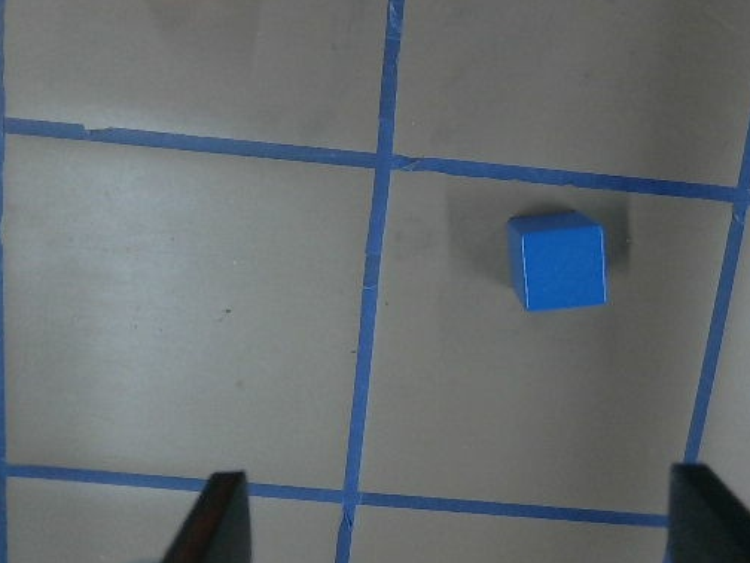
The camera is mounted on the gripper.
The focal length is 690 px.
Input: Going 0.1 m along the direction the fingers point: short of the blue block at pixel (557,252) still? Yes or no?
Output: yes
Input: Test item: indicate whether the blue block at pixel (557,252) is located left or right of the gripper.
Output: right
